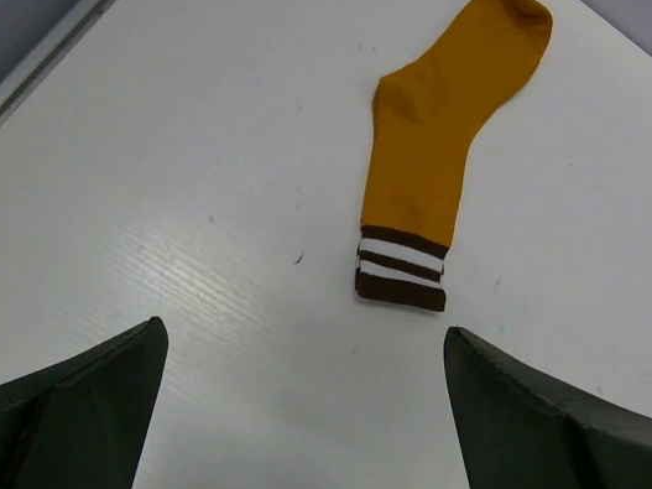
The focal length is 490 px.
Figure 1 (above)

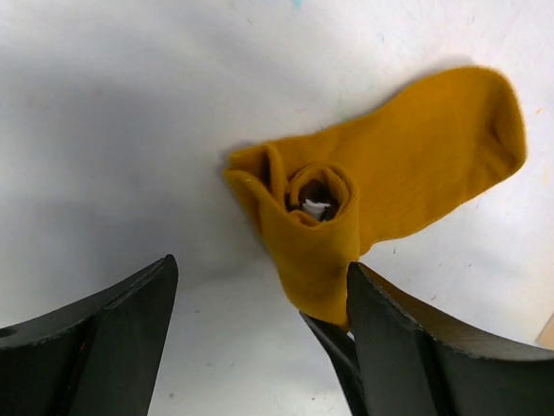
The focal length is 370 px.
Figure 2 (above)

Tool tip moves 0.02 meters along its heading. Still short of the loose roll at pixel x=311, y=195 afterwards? Yes
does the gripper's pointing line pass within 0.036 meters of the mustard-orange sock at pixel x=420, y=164 No
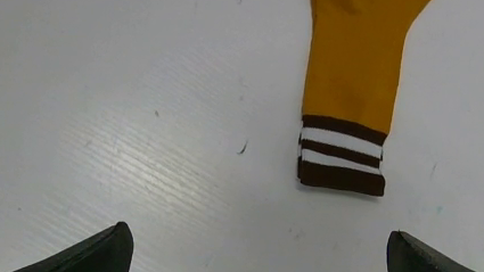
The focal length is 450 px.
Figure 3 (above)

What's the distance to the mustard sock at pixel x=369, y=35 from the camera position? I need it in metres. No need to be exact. 0.37
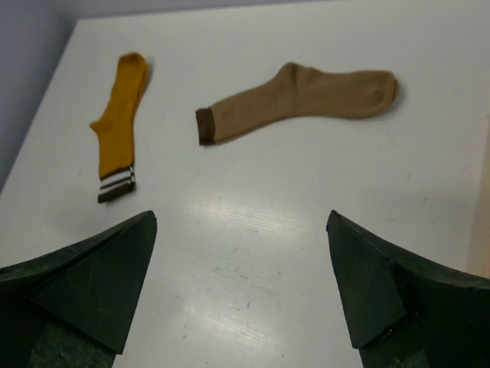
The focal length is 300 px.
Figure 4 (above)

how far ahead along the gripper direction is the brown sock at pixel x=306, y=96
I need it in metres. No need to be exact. 0.32
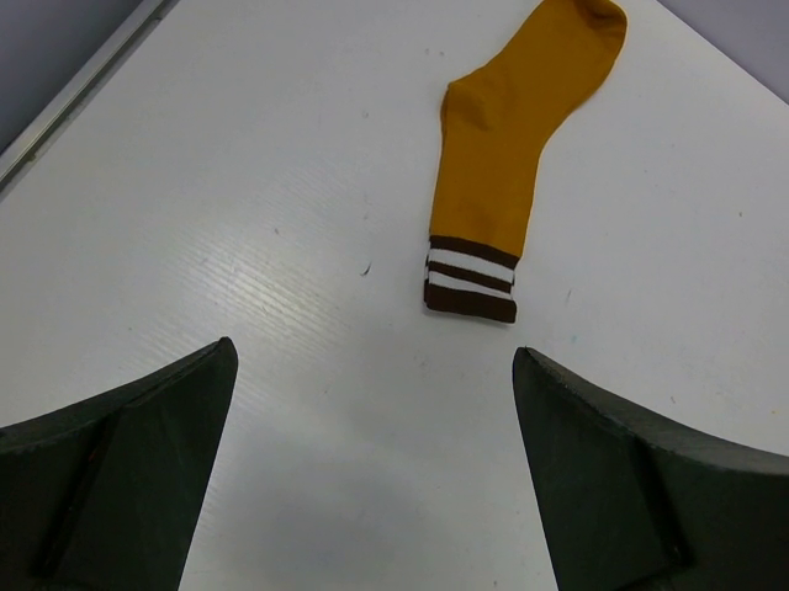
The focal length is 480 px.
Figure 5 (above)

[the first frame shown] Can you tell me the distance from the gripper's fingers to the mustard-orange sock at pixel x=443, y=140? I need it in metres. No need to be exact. 0.30
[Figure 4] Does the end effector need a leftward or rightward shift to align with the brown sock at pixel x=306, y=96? right
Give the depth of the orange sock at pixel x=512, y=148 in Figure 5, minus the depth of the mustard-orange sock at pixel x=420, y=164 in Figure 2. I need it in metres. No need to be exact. 0.18
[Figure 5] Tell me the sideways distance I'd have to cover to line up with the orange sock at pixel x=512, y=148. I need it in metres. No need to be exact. right by 0.10
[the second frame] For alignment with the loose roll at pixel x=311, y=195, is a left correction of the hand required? No
